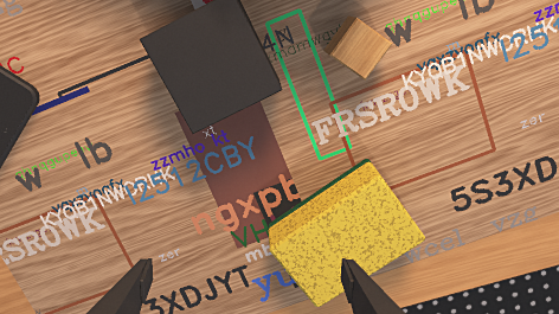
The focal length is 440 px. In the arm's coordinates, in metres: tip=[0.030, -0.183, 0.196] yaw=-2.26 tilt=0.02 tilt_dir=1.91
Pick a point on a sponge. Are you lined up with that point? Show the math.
Sponge: at (342, 230)
Where the gripper would land: (250, 140)
Gap right in the image ≈ 0.064 m
Gap up in the image ≈ -0.052 m
Image right, in the arm's axes = (cos(yaw), sin(yaw)) = (cos(-2.26), sin(-2.26)) = (-0.636, -0.772)
Image up, in the arm's axes = (-sin(yaw), cos(yaw)) = (0.772, -0.636)
Move = gap right × image right + gap up × image up = 0.064 × (-0.636, -0.772) + (-0.052) × (0.772, -0.636) = (-0.081, -0.016) m
New position = tip + move = (0.030, -0.183) + (-0.081, -0.016) = (-0.051, -0.199) m
Distance to move = √((-0.081)² + (-0.016)²) = 0.083 m
Lined up (within 0.02 m)? 0.083 ≥ 0.02, so no
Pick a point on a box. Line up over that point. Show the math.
Box: at (212, 62)
Where the gripper would land: (250, 140)
Gap right in the image ≈ -0.023 m
Gap up in the image ≈ 0.064 m
Image right, in the arm's axes = (cos(yaw), sin(yaw)) = (cos(-2.26), sin(-2.26)) = (-0.636, -0.772)
Image up, in the arm's axes = (-sin(yaw), cos(yaw)) = (0.772, -0.636)
Move = gap right × image right + gap up × image up = -0.023 × (-0.636, -0.772) + 0.064 × (0.772, -0.636) = (0.064, -0.023) m
New position = tip + move = (0.030, -0.183) + (0.064, -0.023) = (0.094, -0.206) m
Distance to move = √(0.064² + (-0.023)²) = 0.068 m
Lined up before the move (within 0.02 m)? 0.068 ≥ 0.02, so no
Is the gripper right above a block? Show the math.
Block: at (358, 46)
Where the gripper would land: (250, 140)
Gap right in the image ≈ 0.067 m
Gap up in the image ≈ 0.072 m
Image right, in the arm's axes = (cos(yaw), sin(yaw)) = (cos(-2.26), sin(-2.26)) = (-0.636, -0.772)
Image up, in the arm's axes = (-sin(yaw), cos(yaw)) = (0.772, -0.636)
Move = gap right × image right + gap up × image up = 0.067 × (-0.636, -0.772) + 0.072 × (0.772, -0.636) = (0.013, -0.098) m
New position = tip + move = (0.030, -0.183) + (0.013, -0.098) = (0.043, -0.281) m
Distance to move = √(0.013² + (-0.098)²) = 0.099 m
Lined up (within 0.02 m)? 0.099 ≥ 0.02, so no
